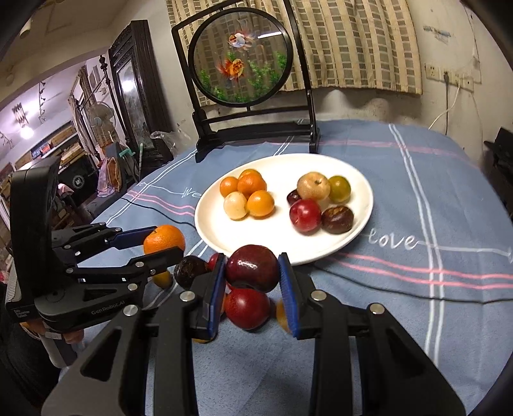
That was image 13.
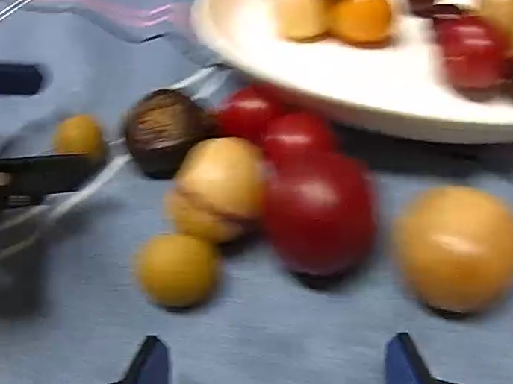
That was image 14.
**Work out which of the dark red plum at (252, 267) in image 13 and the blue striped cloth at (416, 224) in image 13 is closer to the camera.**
the dark red plum

